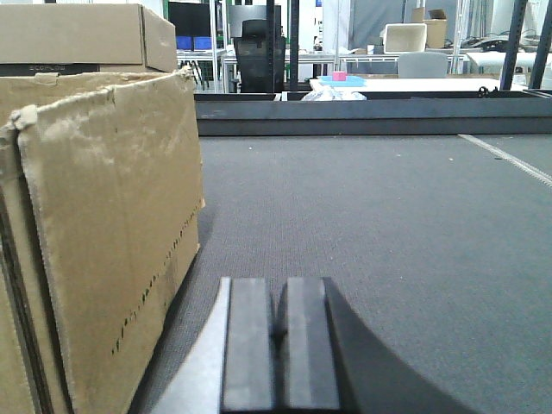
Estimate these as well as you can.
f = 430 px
depth to the spot at pixel <79, 108>: 19.4 centimeters
the brown box at pixel <104, 242> camera range: 21.7 centimeters
depth of the spot at pixel <451, 155>: 81.5 centimeters
the brown box at pixel <104, 242> distance from the spot at pixel <439, 140>: 85.0 centimeters
closer to camera (the spot at pixel <143, 176> vs the spot at pixel <213, 394>): The spot at pixel <213, 394>
estimated depth of the spot at pixel <40, 21>: 99.3 centimeters
farther from camera (the spot at pixel <227, 137> vs the spot at pixel <439, 140>): The spot at pixel <227, 137>
line length the spot at pixel <213, 394> to the spot at pixel <451, 155>: 82.5 centimeters
